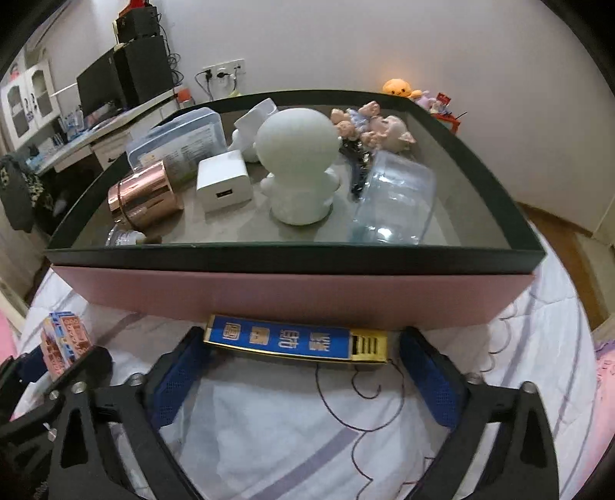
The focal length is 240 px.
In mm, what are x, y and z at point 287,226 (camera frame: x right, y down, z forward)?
(-10, -24, 152)

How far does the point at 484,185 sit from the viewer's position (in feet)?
0.34

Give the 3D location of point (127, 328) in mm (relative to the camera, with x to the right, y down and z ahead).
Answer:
(-110, 41, 114)

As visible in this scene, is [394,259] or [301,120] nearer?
[394,259]

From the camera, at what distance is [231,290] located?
0.08 metres

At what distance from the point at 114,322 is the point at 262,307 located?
0.11 meters

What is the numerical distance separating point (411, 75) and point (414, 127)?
3.584 ft

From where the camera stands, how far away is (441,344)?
0.10 m

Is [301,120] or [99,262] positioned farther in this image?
[301,120]

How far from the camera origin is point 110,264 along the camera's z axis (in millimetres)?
81

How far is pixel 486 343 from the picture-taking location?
9.6 centimetres

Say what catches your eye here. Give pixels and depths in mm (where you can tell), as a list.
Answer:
- clear tub (396, 199)
- pink storage box (291, 295): 84 mm
- copper tin (142, 195): 136 mm
- clear case (176, 142)
- white charger (223, 184): 155 mm

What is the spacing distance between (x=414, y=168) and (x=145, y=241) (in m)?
0.17

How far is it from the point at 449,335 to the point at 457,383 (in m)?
0.05

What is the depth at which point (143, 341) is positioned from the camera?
0.361 ft

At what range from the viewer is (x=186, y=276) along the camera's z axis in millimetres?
79

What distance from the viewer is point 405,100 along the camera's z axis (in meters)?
0.20

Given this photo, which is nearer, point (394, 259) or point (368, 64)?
point (394, 259)
